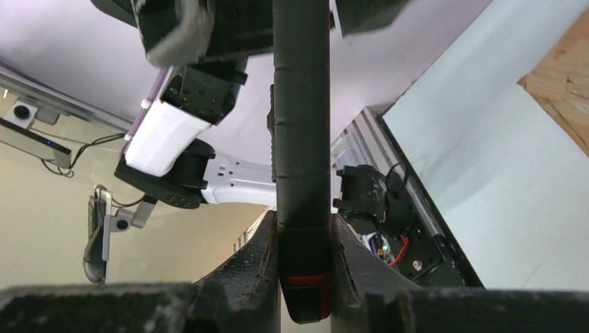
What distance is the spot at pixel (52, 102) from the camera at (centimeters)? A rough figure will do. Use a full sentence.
The spot at pixel (52, 102) is at a depth of 67 centimeters.

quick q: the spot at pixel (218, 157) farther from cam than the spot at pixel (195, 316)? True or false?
true

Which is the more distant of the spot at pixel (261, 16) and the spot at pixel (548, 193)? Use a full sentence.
Comparing the spot at pixel (548, 193) and the spot at pixel (261, 16), the more distant object is the spot at pixel (548, 193).

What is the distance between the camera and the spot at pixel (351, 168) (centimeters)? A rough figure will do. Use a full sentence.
The range from the camera to the spot at pixel (351, 168) is 51 centimeters.

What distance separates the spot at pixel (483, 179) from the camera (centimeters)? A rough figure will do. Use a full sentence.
The spot at pixel (483, 179) lies at roughly 50 centimeters from the camera.

